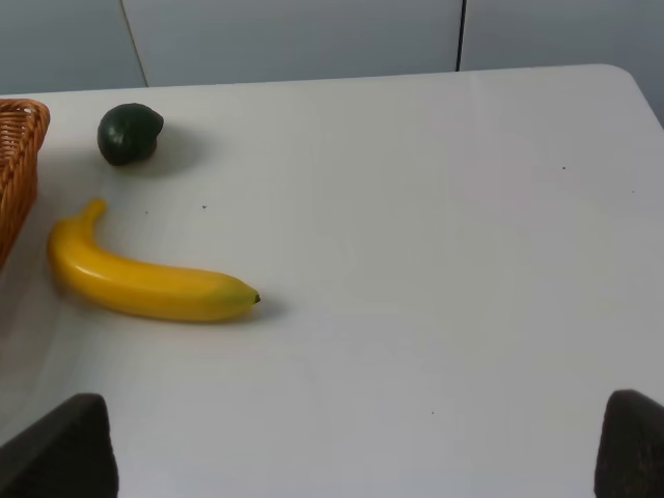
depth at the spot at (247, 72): 75.4 cm
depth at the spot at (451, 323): 44.5 cm
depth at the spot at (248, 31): 72.2 cm
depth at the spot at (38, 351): 43.8 cm
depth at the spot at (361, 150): 57.0 cm
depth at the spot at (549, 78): 63.6 cm
